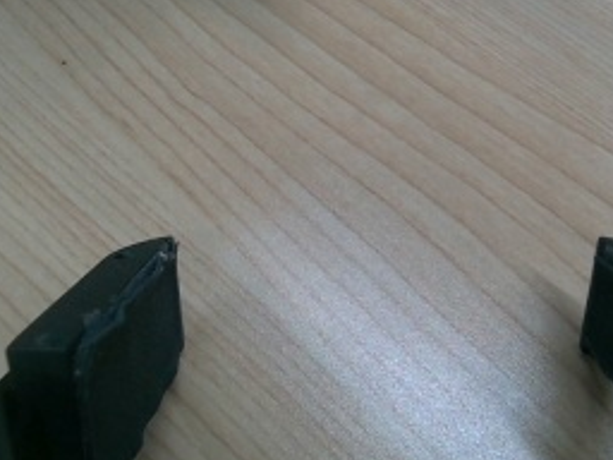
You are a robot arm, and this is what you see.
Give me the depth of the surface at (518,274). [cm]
10.7 cm or so.
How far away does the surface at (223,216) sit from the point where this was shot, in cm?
That's 11.8 cm.
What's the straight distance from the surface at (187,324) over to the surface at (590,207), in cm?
It's about 9.2 cm.
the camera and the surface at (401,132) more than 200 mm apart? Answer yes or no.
no
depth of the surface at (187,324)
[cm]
The depth is 10.6 cm.
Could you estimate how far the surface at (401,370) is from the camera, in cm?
The camera is 9.9 cm from the surface at (401,370).
